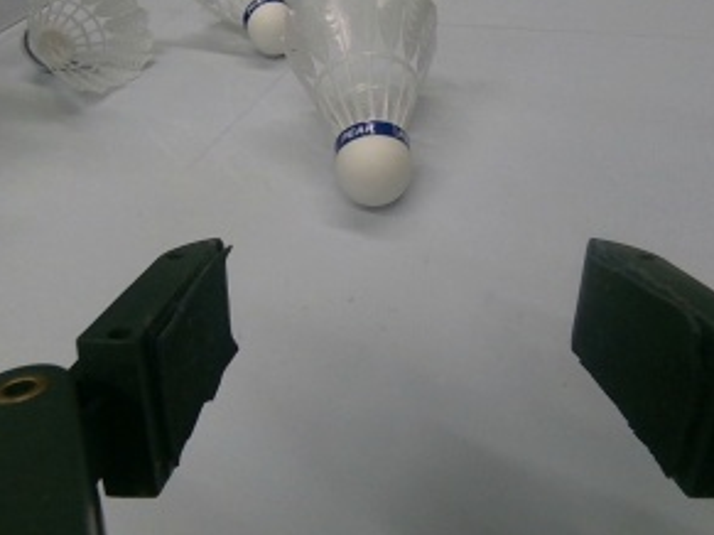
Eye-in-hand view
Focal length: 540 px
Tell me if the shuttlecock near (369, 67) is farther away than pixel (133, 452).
Yes.
